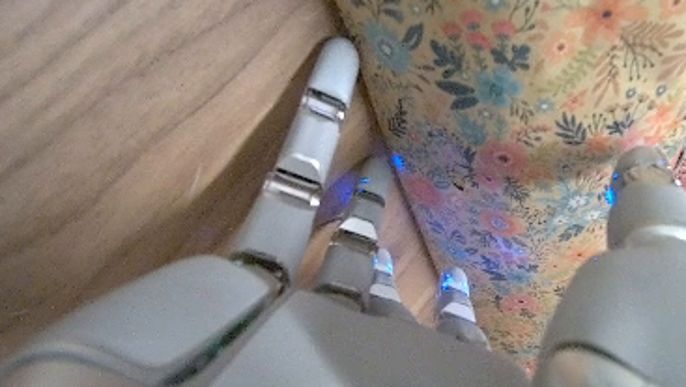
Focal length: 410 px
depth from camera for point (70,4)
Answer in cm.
I'd say 12.0 centimetres.
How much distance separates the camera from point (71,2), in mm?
Approximately 120 millimetres.
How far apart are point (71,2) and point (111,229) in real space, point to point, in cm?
About 6.0 centimetres, straight-line.
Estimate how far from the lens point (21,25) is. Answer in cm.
Looks like 11.7 centimetres.
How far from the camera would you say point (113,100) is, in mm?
It's 133 millimetres away.
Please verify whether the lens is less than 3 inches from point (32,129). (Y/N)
N.
